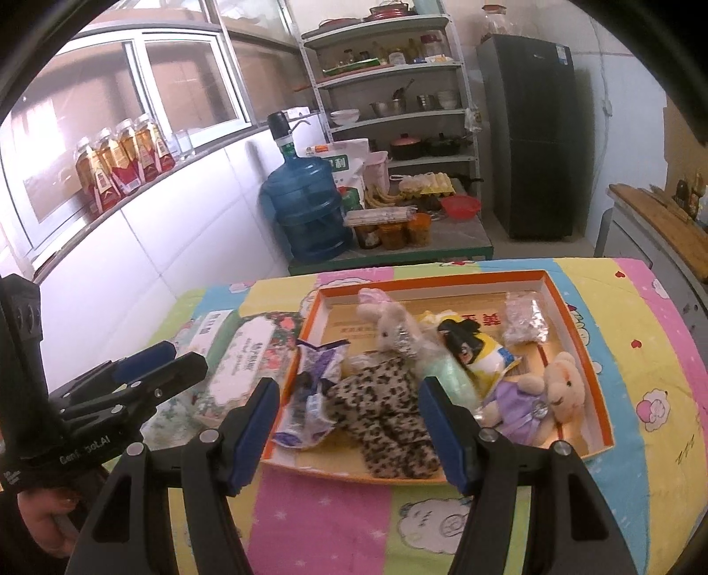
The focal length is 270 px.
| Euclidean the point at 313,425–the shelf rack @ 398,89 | 221.5cm. |
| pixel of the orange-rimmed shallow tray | 571,327 |
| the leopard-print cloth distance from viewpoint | 20.6cm. |
